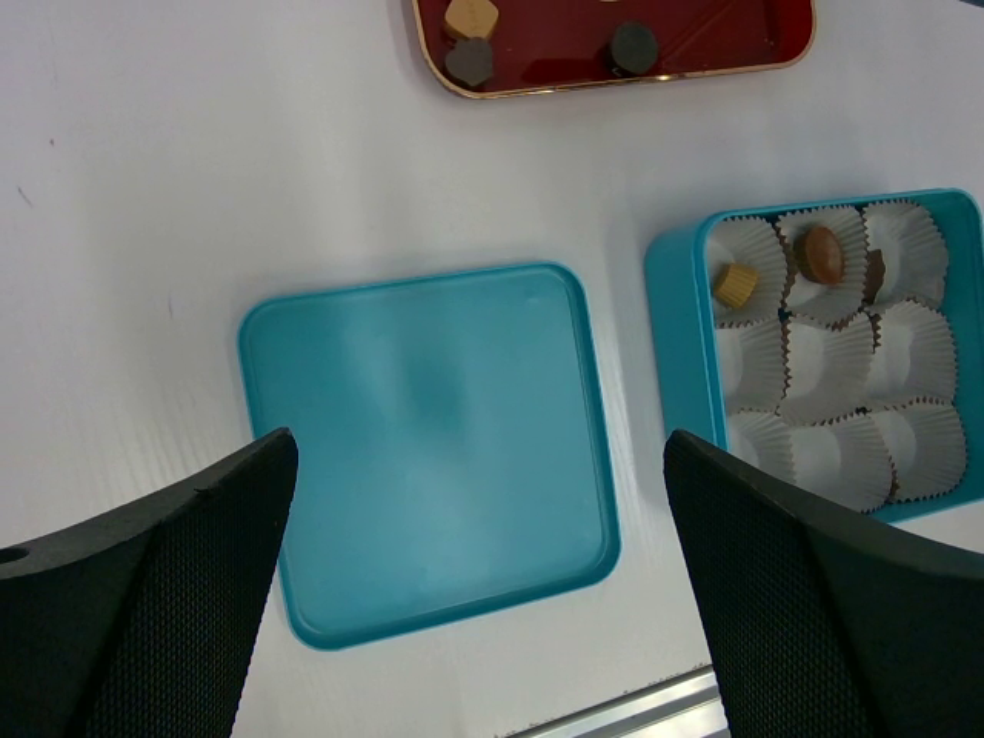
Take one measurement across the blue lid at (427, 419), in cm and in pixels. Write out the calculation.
Actual size ≈ 18.7 cm
Edges: (405, 282), (460, 617)
Apparent size = √((460 − 405)² + (617 − 282)²) = 339 px
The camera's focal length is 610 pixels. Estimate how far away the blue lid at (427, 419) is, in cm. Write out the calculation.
Distance from the camera = focal length × actual size ÷ apparent size = 610 × 18.7 ÷ 339 = 33.6 cm
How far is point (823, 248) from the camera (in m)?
0.362
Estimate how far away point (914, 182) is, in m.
0.400
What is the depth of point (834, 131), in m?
0.384
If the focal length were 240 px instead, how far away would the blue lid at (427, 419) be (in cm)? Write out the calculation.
Distance from the camera = focal length × actual size ÷ apparent size = 240 × 18.7 ÷ 339 = 13.2 cm
